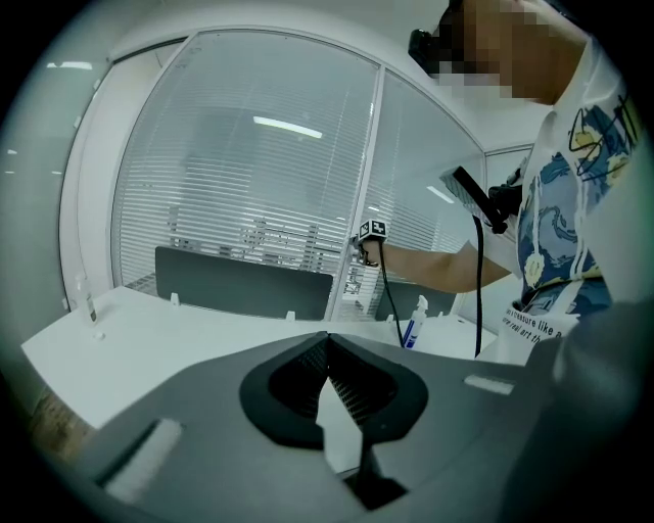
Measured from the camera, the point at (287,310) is 659 millimetres away.
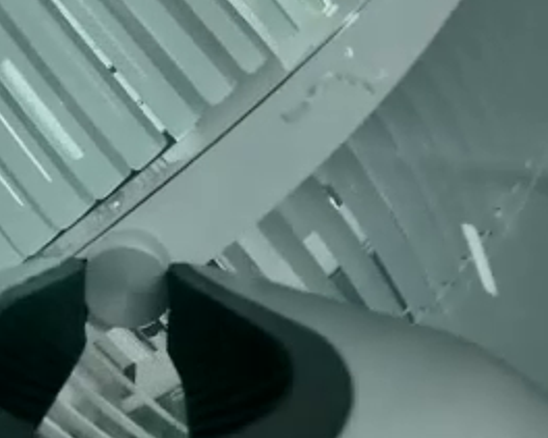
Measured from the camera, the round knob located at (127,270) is 105 millimetres away.
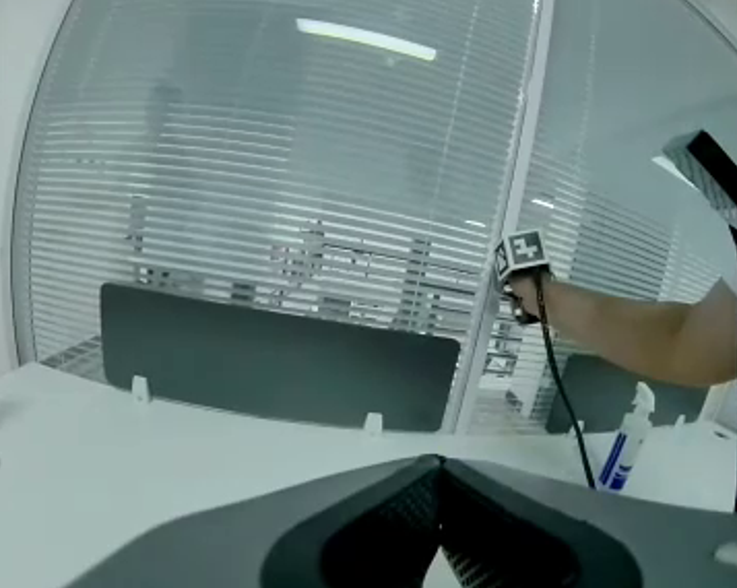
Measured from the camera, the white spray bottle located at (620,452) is 467 millimetres away.
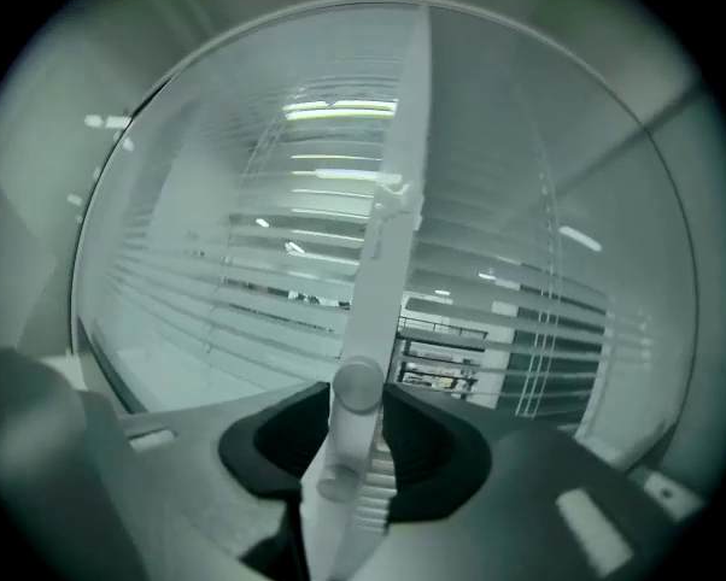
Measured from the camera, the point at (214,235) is 169 millimetres away.
